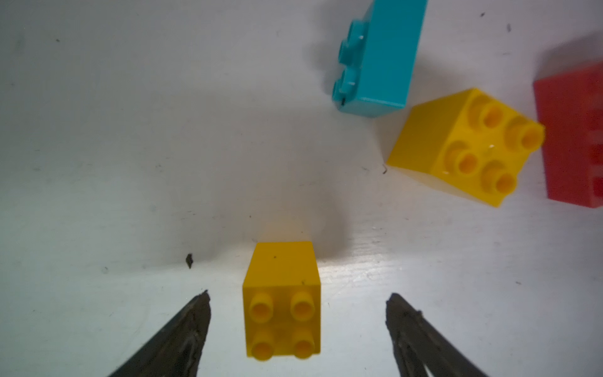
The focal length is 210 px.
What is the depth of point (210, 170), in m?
0.11
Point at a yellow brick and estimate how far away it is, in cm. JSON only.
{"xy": [281, 304], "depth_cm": 8.5}
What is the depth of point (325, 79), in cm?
10.6
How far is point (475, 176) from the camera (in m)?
0.08
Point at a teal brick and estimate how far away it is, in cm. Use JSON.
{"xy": [378, 59], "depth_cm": 7.9}
